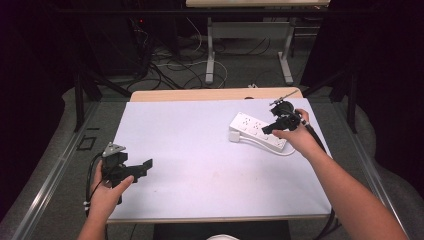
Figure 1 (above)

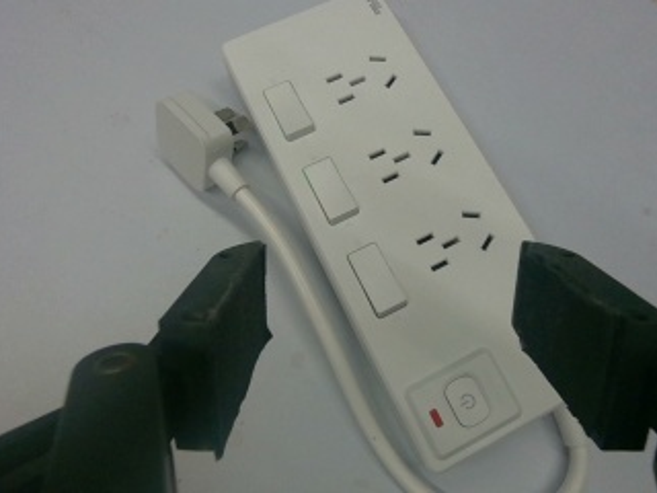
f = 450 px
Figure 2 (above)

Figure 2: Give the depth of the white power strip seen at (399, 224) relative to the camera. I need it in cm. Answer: Approximately 19.0 centimetres
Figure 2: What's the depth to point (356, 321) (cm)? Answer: Approximately 18.1 centimetres
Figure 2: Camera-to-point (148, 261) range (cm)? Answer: Approximately 21.5 centimetres
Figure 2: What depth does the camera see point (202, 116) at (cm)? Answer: Approximately 19.9 centimetres
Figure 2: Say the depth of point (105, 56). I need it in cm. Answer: Approximately 24.7 centimetres
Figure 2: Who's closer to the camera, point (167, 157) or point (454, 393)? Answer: Point (454, 393)
